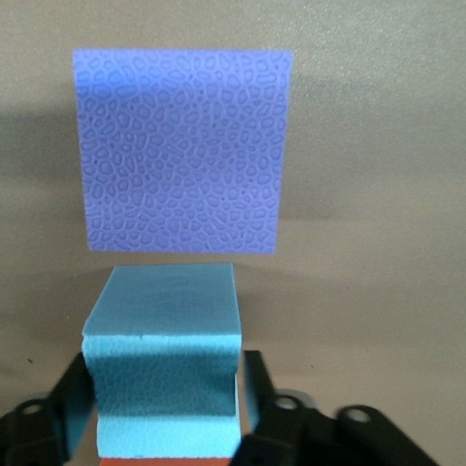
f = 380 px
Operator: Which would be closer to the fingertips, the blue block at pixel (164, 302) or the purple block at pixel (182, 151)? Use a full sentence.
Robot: Of the blue block at pixel (164, 302) and the purple block at pixel (182, 151), the one closer to the gripper's fingertips is the blue block.
